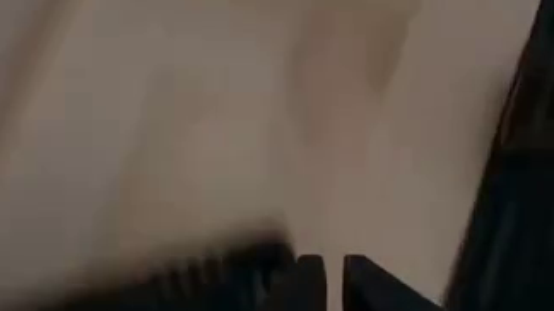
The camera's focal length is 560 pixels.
Operator: Is the separation between the surface at (35, 29) and the camera under 600mm?
Robot: yes
Operator: What's the camera depth reading for the surface at (409, 31)?
Robot: ~266mm
Operator: So how far away from us is the surface at (467, 89) in this picture?
Robot: ~267mm
Operator: What's the distance to the surface at (435, 209) from the camera position?
Robot: ~256mm
Operator: So how far away from us is the surface at (100, 113) in this picture?
Robot: ~237mm
Operator: How far back from the lens is the surface at (419, 152)?
Robot: ~258mm
